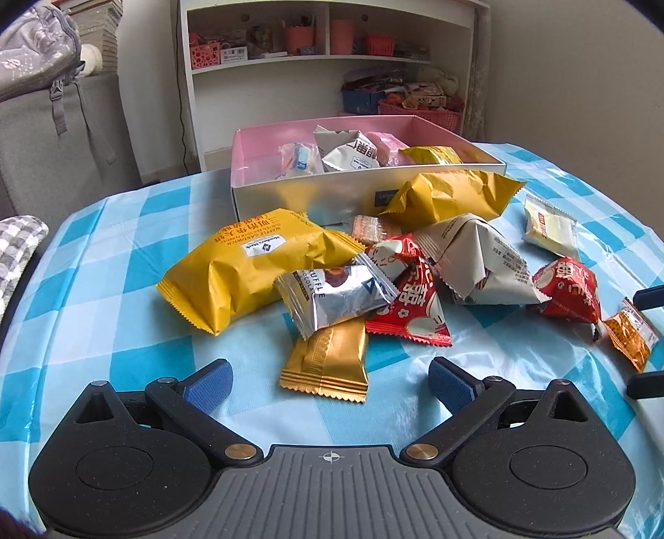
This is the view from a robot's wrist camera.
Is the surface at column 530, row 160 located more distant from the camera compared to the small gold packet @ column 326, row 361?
Yep

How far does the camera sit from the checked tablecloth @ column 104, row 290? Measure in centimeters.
18.8 cm

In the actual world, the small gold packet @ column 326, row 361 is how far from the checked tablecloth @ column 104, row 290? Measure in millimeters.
178 mm

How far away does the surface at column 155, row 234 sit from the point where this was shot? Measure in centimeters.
24.0 cm

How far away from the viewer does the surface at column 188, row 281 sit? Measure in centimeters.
16.1 cm

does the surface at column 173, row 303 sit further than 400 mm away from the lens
Nope

